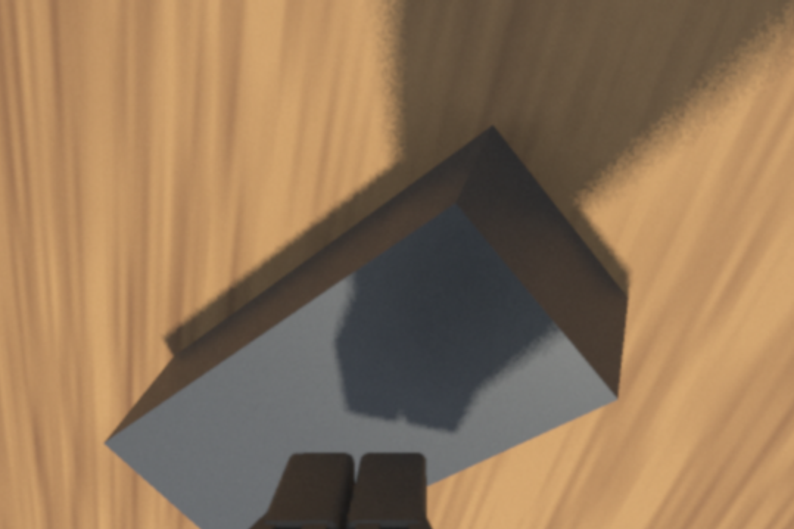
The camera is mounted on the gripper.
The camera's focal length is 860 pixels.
Gripper-frame vertical error to the block at pixel (391, 347), in m?
The block at pixel (391, 347) is 0.018 m up.
Is the spot at pixel (607, 33) on the gripper's right or left side?
I'm going with right.
how much to nudge the hand left or right for the block at pixel (391, 347)
Use m.
0.004 m to the right, approximately.
what's the forward distance to the block at pixel (391, 347) from the fingertips along the tool axis
Use m.
That'd be 0.016 m.
Give the along-axis distance from the fingertip plane to the spot at pixel (607, 33). Use m.
0.021 m more.
in the cam frame, jaws up or down toward the spot at pixel (607, 33)
Move the hand up.
